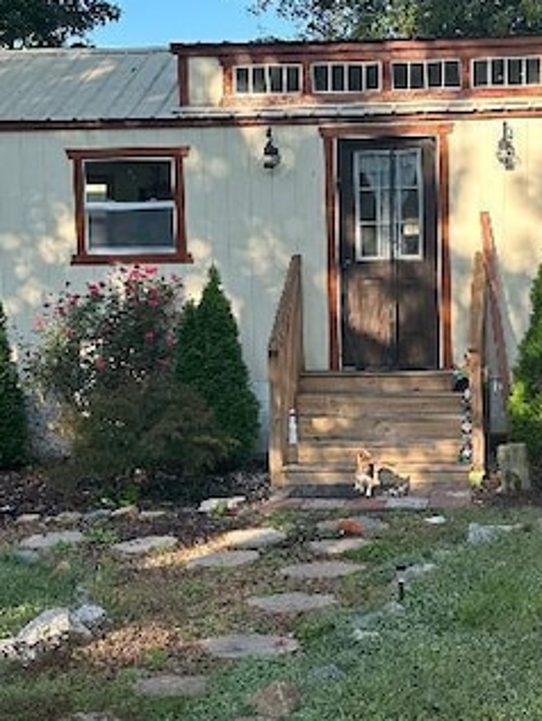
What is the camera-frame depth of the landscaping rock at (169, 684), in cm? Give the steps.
Opposite edges: (132, 685), (207, 685)
Real size across the line of sight ≈ 27.1 cm
Size in the image = 207 - 132 = 75 px
Focal length ≈ 1270 px
Distance from the camera = focal length × real size / size in the image = 1270 × 27.1 / 75 = 458.9 cm
